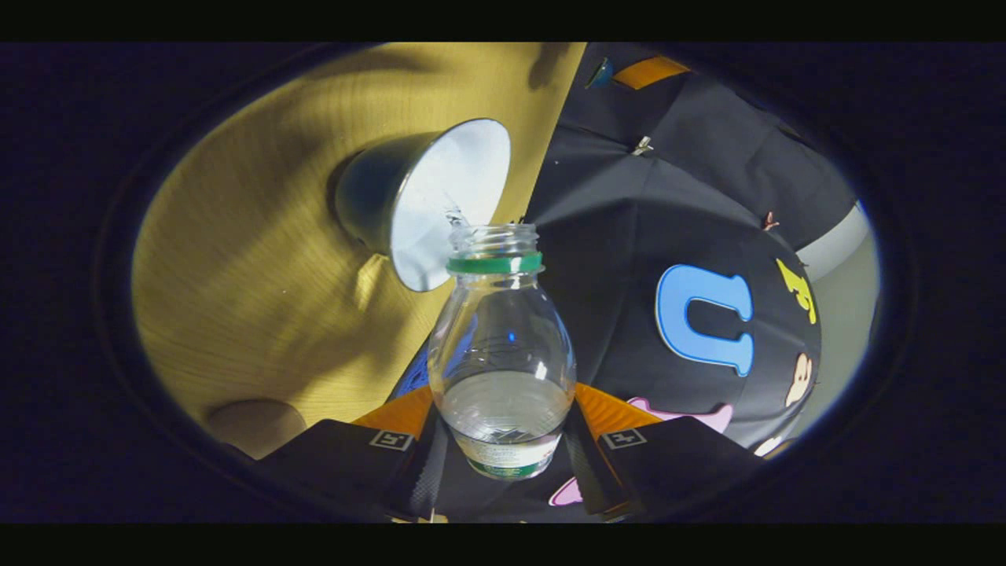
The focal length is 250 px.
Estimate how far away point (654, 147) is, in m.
0.406
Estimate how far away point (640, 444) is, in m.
0.060
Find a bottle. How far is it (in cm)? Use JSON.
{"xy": [501, 364], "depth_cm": 8.4}
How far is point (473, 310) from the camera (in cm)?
8.7
